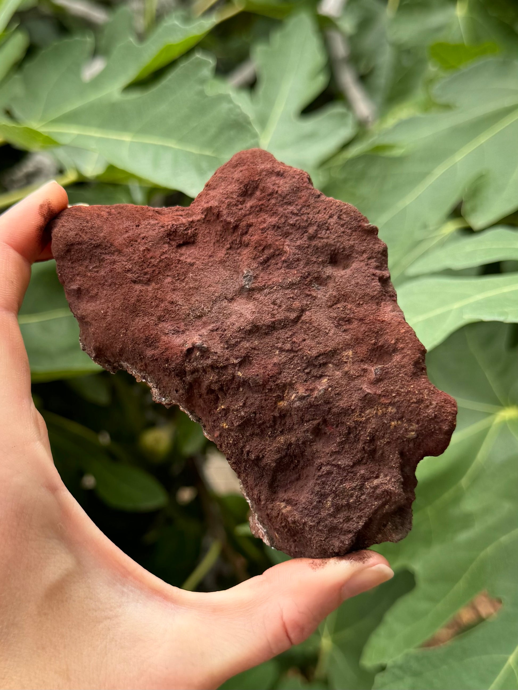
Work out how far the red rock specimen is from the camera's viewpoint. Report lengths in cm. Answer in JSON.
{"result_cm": 24.8}

